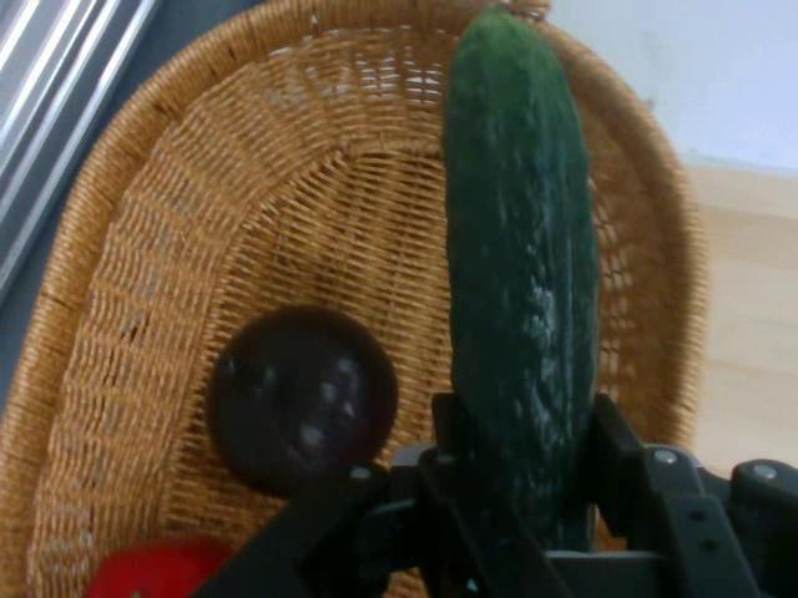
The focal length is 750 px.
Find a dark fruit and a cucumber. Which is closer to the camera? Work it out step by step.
Dark fruit: pixel (303, 398), depth ≈ 29.2 cm
Cucumber: pixel (525, 274), depth ≈ 15.2 cm
Comparison: 15.2 < 29.2
Closer: cucumber
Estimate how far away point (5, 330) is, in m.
0.394
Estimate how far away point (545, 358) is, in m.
0.153
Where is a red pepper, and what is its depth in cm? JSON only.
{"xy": [156, 571], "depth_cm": 28.4}
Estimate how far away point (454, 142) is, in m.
0.162
